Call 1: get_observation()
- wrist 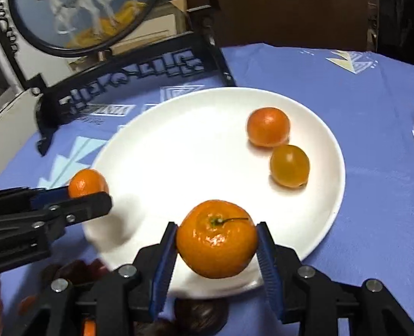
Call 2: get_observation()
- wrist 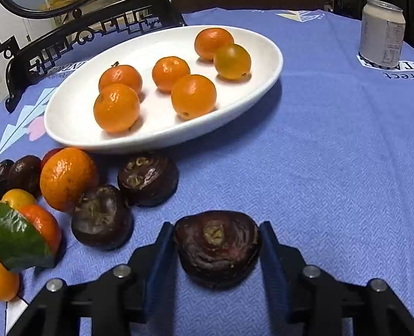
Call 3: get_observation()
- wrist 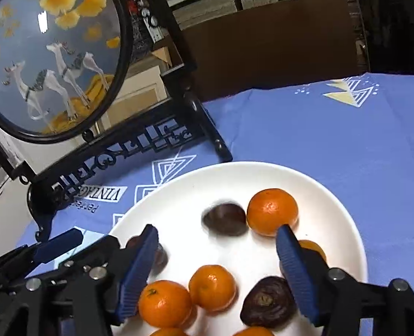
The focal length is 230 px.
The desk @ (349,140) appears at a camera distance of 26.1 cm.
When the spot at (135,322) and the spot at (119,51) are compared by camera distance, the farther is the spot at (119,51).
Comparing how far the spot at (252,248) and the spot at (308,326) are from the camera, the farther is the spot at (252,248).
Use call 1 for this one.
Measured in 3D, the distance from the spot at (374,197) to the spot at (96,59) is 160.4 cm.
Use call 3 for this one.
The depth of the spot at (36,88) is 27.9 cm.
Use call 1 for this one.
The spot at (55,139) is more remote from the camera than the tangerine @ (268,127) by 17.6 cm.
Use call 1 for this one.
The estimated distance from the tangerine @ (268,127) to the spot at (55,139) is 40.4 cm.
